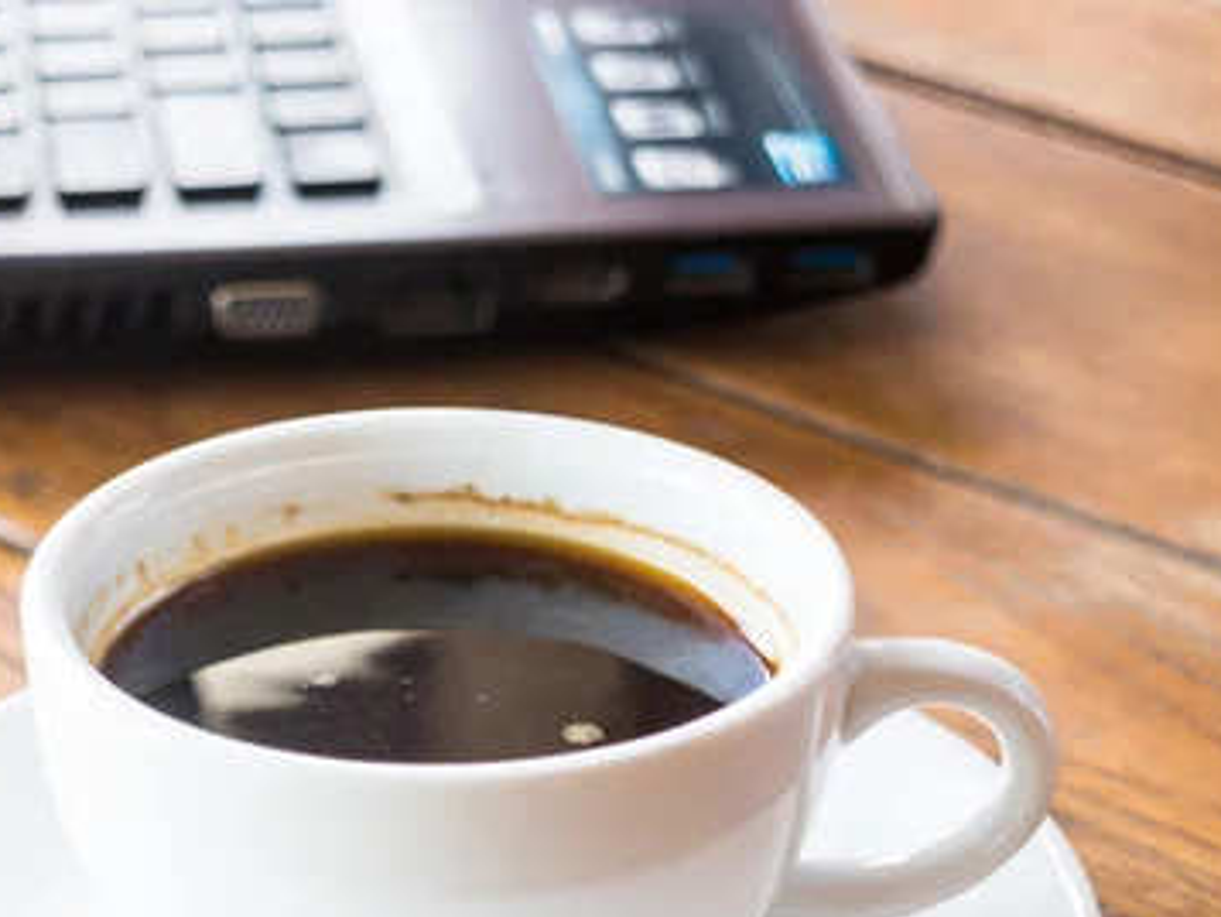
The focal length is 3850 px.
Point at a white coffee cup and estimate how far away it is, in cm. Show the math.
Location: (487, 853)
Edges: (46, 751), (1051, 781)
Apparent size = √((1051 - 46)² + (781 - 751)²) = 1005 px
Physical size ≈ 11.3 cm
Distance = focal length · physical size / apparent size = 3850 · 11.3 / 1005 = 43.3 cm
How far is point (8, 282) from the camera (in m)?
0.597
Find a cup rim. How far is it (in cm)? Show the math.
Location: (480, 771)
Edges: (29, 579), (849, 627)
Apparent size = √((849 - 29)² + (627 - 579)²) = 821 px
Physical size ≈ 9.5 cm
Distance = focal length · physical size / apparent size = 3850 · 9.5 / 821 = 44.5 cm
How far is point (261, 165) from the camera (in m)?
0.615
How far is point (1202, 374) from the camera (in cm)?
62.8
